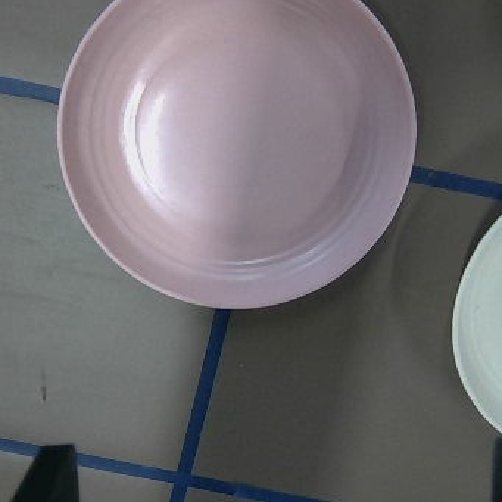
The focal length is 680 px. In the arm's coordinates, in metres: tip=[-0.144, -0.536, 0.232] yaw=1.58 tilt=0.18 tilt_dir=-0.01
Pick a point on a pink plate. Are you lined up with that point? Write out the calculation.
Pink plate: at (239, 124)
Where the gripper would land: (250, 191)
Gap right in the image ≈ -0.007 m
Gap up in the image ≈ 0.039 m
Image right, in the arm's axes = (cos(yaw), sin(yaw)) = (cos(1.58), sin(1.58)) = (-0.009, 1.000)
Image up, in the arm's axes = (-sin(yaw), cos(yaw)) = (-1.000, -0.009)
Move = gap right × image right + gap up × image up = -0.007 × (-0.009, 1.000) + 0.039 × (-1.000, -0.009) = (-0.039, -0.007) m
Goal = tip + move = (-0.144, -0.536) + (-0.039, -0.007) = (-0.183, -0.543) m
Distance to move = √((-0.039)² + (-0.007)²) = 0.040 m
Lined up (within 0.02 m)? 0.040 ≥ 0.02, so no
